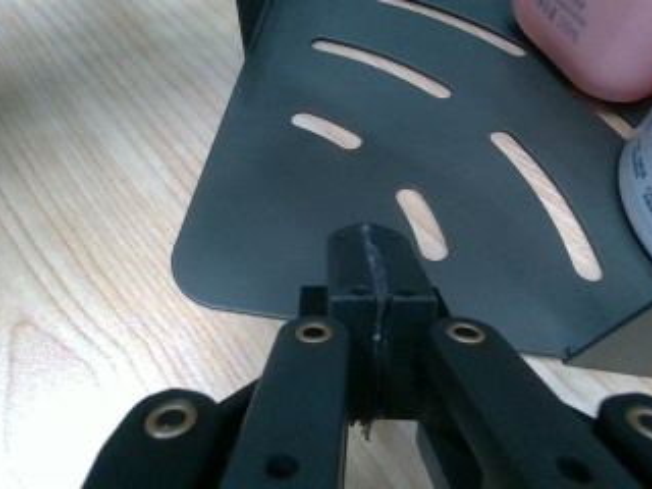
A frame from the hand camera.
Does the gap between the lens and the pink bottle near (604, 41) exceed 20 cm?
nope
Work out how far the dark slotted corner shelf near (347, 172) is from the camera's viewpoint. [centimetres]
13.5 cm
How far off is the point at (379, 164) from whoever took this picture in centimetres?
13.7 cm
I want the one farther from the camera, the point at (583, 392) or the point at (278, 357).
the point at (583, 392)
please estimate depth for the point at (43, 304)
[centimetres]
11.2 cm
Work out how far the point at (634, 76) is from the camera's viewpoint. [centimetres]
13.3 cm
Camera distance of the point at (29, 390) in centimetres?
10.1 cm
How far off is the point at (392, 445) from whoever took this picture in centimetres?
8.8 cm
